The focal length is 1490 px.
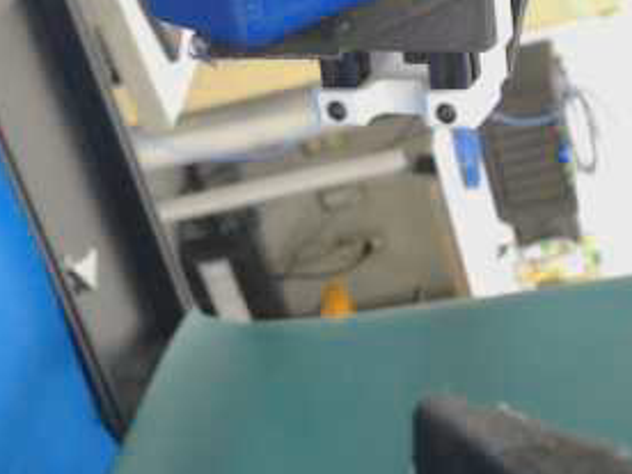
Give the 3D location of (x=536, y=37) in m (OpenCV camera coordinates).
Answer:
(0.356, -0.321, 2.488)

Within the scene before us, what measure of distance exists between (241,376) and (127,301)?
0.084 meters

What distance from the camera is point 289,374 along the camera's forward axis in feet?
2.949

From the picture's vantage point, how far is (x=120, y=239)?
90.3cm

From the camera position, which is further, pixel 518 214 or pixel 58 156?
pixel 518 214

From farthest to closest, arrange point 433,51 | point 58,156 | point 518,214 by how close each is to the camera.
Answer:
point 518,214 > point 58,156 > point 433,51

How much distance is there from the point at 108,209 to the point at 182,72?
312mm

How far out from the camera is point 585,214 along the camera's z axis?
274.5 centimetres

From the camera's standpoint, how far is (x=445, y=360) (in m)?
0.876

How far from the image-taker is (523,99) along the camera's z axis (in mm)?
2574

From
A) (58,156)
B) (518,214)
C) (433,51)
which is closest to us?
(433,51)

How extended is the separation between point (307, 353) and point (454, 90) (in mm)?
568

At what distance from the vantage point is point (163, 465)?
32.34 inches

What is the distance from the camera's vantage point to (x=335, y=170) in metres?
2.362

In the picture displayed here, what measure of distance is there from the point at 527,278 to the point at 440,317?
1.744 m

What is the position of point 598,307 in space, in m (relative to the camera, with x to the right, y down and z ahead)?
(0.166, 0.042, 0.892)

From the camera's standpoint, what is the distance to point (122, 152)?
89.2 centimetres

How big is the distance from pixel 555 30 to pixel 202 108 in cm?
58.6

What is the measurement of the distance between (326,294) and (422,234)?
0.216 meters

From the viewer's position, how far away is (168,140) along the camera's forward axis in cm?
249.6

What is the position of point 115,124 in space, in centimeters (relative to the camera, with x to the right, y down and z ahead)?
(-11.9, -6.7, 88.5)
